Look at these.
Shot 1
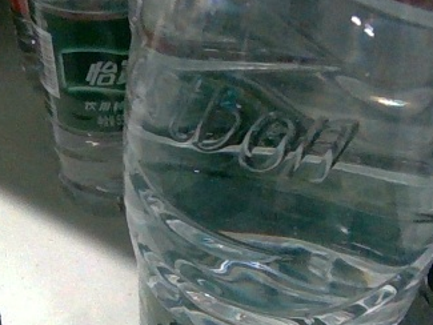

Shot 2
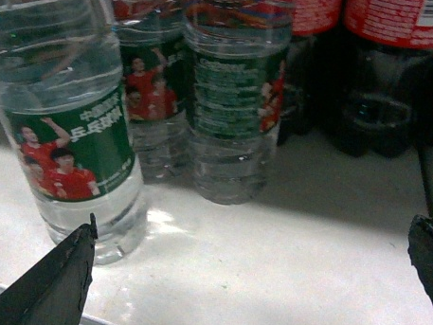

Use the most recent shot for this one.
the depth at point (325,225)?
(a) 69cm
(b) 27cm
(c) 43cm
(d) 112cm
b

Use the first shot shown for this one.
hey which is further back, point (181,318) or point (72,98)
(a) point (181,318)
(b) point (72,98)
b

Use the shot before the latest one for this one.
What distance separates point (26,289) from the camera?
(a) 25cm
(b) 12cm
a

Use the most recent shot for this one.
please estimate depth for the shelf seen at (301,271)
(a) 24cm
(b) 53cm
a

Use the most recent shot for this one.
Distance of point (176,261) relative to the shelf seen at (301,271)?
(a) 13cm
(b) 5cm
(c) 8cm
c

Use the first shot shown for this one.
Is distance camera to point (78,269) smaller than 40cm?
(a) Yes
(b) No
a

